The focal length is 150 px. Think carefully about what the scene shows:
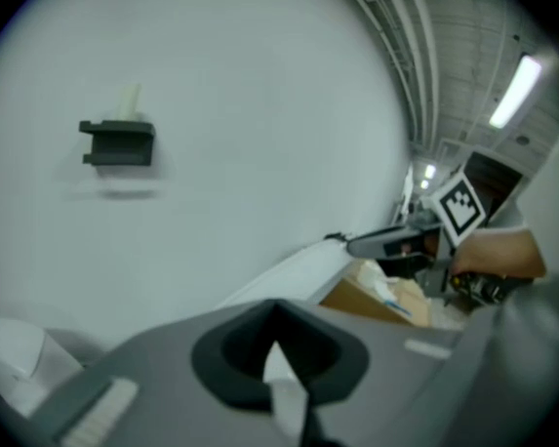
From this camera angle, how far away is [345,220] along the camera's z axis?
1209mm

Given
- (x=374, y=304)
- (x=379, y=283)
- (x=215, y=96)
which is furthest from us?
(x=379, y=283)

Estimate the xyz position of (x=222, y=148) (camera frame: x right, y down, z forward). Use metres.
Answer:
(-0.174, -0.233, 0.410)

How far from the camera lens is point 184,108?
29.5 centimetres

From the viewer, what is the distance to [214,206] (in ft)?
1.519

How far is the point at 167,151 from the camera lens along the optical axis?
1.028ft

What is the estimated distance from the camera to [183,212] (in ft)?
1.321

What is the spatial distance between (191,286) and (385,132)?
80.27 inches

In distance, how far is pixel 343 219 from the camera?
3.875 feet

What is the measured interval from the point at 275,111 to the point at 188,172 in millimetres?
372

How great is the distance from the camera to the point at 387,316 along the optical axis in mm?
490

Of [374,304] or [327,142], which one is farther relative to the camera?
[327,142]

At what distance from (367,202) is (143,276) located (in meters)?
1.819

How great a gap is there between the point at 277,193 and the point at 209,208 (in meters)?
0.290

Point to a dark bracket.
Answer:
[115,142]

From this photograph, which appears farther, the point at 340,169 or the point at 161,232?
the point at 340,169

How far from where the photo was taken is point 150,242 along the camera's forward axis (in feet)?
1.176

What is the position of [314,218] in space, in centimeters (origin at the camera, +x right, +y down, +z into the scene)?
(21.4, -3.3, 87.9)
